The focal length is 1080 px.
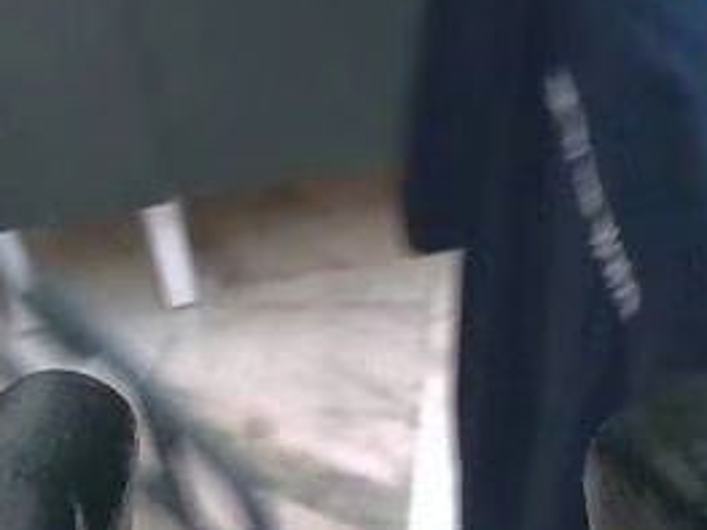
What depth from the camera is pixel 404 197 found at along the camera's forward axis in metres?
0.438

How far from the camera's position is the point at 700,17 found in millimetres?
269

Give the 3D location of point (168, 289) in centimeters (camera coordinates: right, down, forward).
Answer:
(-23.0, 3.2, 131.1)

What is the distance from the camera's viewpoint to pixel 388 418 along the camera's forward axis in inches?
44.17

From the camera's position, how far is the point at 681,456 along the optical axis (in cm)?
8.5

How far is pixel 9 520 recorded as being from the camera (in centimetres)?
6.9

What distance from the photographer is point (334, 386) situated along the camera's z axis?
1.171 m

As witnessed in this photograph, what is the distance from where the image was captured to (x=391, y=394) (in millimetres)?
1150

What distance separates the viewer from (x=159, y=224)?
125.9 centimetres

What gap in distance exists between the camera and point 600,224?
312 mm
